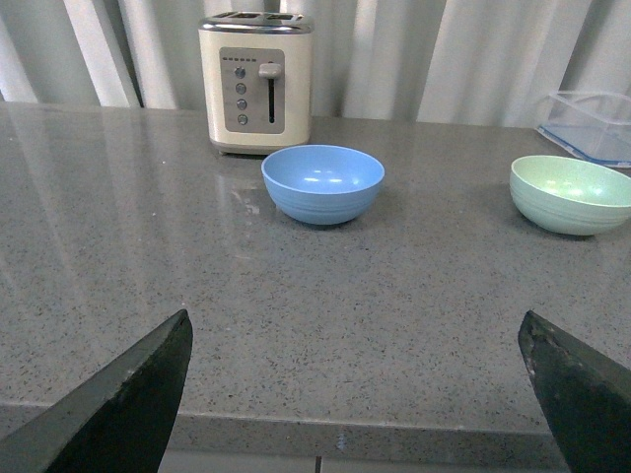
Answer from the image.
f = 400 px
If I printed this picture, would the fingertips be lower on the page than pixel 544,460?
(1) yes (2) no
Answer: (2) no
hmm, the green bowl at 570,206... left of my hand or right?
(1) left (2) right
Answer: (2) right
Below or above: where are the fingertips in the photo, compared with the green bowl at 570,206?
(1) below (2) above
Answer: (1) below
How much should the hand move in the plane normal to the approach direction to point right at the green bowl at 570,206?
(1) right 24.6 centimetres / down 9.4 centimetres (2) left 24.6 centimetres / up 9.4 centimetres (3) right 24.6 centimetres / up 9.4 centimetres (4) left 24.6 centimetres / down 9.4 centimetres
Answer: (1) right 24.6 centimetres / down 9.4 centimetres
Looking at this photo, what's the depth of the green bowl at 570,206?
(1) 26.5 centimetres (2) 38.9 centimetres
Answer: (2) 38.9 centimetres
